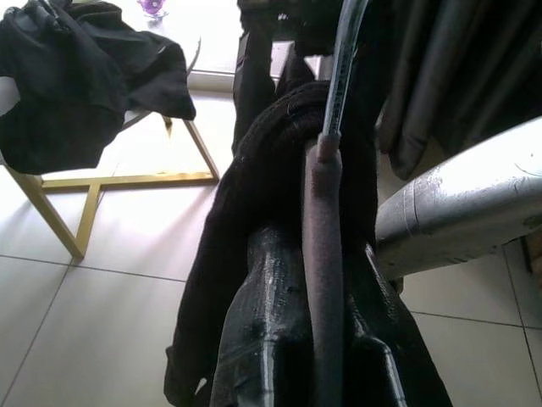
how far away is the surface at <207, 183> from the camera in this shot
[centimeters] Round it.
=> 99 cm
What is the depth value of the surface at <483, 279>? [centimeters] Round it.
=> 90 cm
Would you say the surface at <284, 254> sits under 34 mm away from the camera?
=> no
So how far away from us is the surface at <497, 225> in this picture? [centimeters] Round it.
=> 27 cm
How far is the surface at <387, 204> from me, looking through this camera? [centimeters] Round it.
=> 38 cm
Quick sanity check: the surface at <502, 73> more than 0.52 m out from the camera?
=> yes
